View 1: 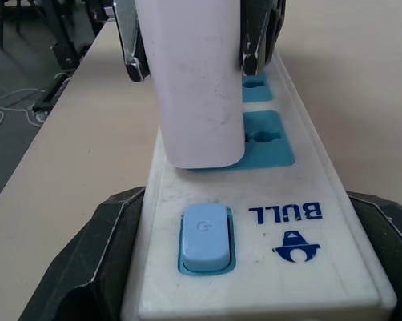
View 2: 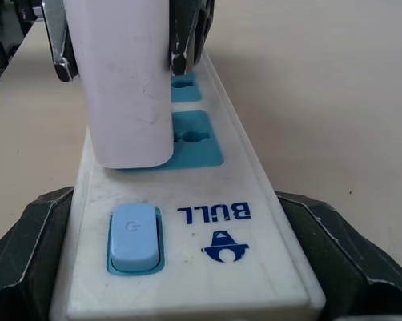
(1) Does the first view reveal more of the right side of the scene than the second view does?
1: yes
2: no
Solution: 2: no
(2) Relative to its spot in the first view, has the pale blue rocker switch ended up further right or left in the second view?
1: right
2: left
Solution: 2: left
